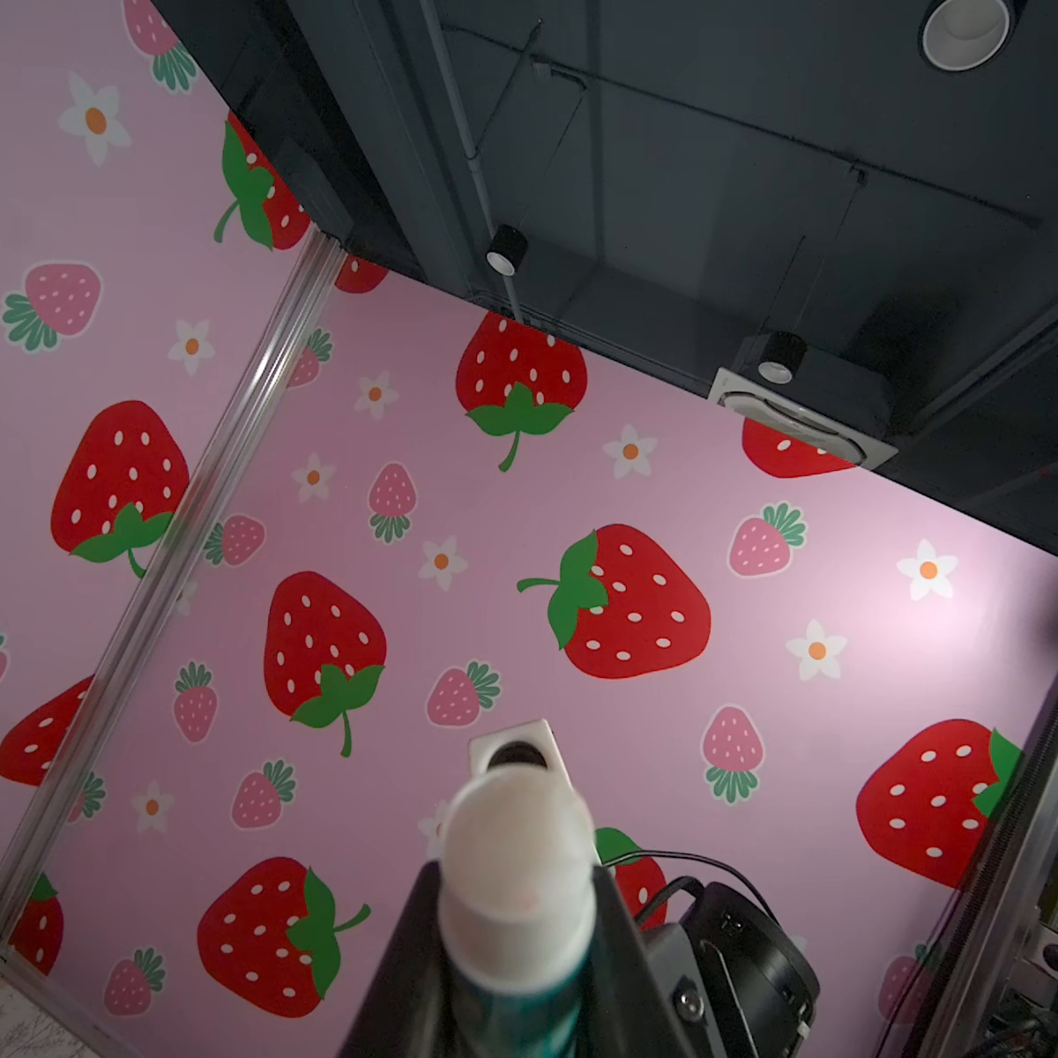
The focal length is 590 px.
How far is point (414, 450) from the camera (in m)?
0.745
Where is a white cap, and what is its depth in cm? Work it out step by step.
Position in the image: (519, 857)
Edge pixels: (442, 877), (592, 881)
Span in the image = √((592 - 442)² + (881 - 877)²) = 150 px
True span ≈ 1.8 cm
Distance from the camera = focal length × true span / span in the image = 590 × 1.8 / 150 = 7.1 cm
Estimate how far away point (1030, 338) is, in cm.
213.7
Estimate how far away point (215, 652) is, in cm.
75.0
